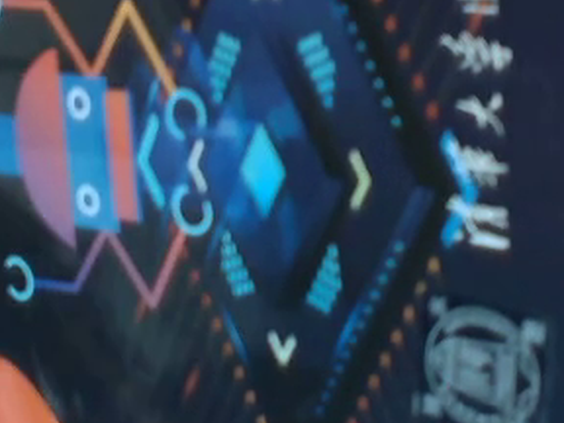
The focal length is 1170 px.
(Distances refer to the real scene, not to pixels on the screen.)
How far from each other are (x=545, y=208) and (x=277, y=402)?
4.1 cm

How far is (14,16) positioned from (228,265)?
0.04m

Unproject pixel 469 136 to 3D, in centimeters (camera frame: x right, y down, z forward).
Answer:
(1.8, -0.7, 11.2)

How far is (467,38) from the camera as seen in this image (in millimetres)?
110

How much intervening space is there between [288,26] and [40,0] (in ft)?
0.12

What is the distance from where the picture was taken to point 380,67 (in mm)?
116

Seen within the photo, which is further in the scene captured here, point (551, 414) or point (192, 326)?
point (192, 326)

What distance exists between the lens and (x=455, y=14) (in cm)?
11.0

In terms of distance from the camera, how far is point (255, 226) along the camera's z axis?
0.13 metres

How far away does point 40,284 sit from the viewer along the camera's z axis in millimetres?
155

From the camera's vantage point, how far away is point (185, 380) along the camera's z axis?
0.467 ft

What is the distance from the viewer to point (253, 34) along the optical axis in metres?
0.12

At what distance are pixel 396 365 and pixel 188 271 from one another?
29 mm

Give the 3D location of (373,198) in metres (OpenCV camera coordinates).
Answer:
(0.009, -0.001, 0.120)

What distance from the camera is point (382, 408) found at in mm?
125

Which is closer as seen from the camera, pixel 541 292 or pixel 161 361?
pixel 541 292

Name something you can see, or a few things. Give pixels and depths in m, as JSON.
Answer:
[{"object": "book", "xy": [257, 183], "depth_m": 0.129}]
